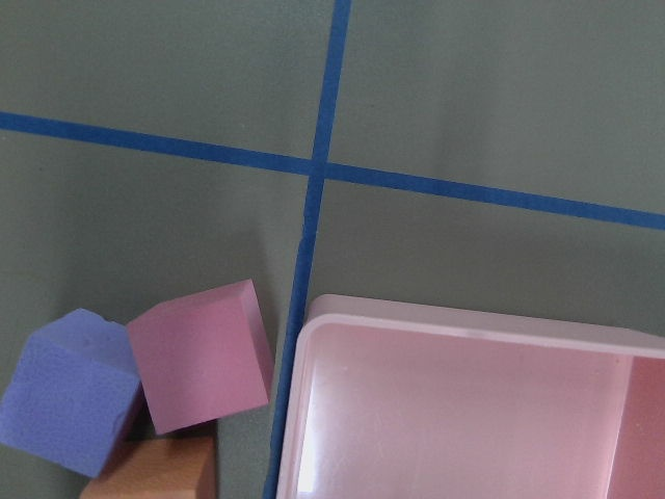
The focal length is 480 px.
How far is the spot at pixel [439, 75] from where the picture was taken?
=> approx. 30.5 cm
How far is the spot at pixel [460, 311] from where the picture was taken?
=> approx. 30.0 cm
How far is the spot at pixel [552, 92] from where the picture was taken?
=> approx. 31.2 cm
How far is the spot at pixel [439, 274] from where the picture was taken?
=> approx. 31.7 cm
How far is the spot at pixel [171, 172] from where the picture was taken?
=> approx. 29.7 cm
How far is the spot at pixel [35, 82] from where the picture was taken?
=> approx. 28.6 cm
